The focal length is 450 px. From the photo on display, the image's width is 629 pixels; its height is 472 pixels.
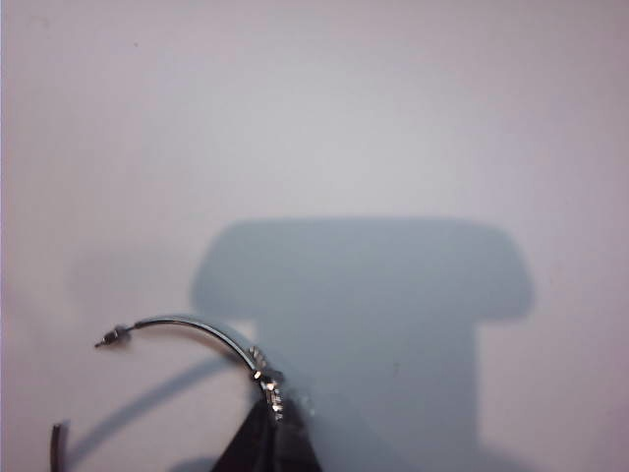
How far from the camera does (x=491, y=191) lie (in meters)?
0.108

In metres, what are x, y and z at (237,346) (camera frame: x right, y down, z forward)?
(-0.019, 0.025, 0.102)

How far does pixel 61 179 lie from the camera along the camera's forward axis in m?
0.113

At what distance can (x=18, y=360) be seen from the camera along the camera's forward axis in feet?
0.342

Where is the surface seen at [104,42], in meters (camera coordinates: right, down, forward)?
(-0.057, -0.051, 0.120)

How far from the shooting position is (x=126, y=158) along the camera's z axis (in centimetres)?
11.3

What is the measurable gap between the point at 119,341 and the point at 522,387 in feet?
0.301

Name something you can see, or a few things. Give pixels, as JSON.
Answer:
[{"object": "hoop", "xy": [188, 323]}]

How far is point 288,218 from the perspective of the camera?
0.356ft

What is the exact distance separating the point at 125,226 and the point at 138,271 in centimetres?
1.2

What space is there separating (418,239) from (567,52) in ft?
0.203

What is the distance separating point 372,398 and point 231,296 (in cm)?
4.0

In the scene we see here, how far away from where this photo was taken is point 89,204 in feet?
0.364

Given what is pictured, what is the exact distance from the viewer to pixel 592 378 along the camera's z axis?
9.8 cm

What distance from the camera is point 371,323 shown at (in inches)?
4.05
